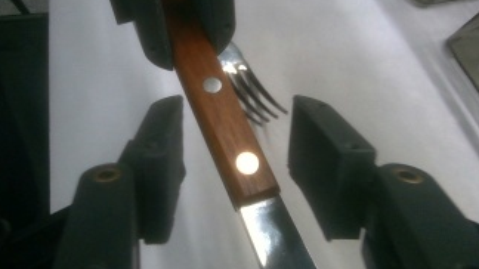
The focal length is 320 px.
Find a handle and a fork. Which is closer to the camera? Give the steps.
Handle: at (240, 160), depth ≈ 8.9 cm
Fork: at (249, 87), depth ≈ 17.7 cm
Comparison: 8.9 < 17.7
Closer: handle
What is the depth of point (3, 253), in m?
0.058
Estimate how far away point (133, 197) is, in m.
0.062
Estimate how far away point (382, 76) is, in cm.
19.1
